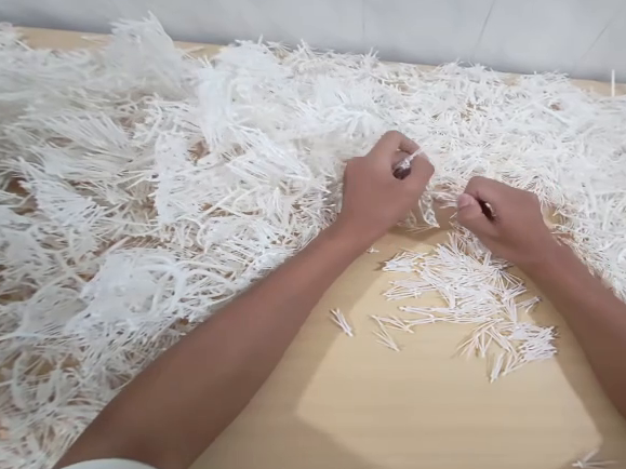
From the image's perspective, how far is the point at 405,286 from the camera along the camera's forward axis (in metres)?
0.31

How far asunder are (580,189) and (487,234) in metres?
0.15

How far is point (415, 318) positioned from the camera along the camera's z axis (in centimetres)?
29.3

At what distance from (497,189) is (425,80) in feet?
0.91

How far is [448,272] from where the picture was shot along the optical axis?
0.997ft

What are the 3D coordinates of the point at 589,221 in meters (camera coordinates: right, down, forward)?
(0.275, -0.018, 0.286)

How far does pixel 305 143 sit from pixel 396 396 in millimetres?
290

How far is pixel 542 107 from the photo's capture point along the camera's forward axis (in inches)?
13.83

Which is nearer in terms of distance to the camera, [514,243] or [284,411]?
[514,243]

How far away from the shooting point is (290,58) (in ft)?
1.38

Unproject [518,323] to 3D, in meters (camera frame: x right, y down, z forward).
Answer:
(0.183, 0.108, 0.273)

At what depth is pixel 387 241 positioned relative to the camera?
329mm

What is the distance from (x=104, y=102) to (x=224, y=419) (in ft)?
1.14

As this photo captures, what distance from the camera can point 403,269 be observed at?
1.030ft

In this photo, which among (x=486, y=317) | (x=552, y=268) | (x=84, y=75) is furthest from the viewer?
(x=84, y=75)

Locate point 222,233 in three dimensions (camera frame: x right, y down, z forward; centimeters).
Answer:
(-7.4, -0.1, 33.1)

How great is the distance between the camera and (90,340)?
1.081ft

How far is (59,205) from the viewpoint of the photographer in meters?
0.33

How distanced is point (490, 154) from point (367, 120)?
152mm

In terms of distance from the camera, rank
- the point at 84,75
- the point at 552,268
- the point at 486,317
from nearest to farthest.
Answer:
the point at 552,268, the point at 486,317, the point at 84,75

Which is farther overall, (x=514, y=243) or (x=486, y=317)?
(x=486, y=317)

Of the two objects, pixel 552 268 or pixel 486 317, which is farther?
pixel 486 317

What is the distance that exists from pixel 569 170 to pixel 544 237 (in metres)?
0.14
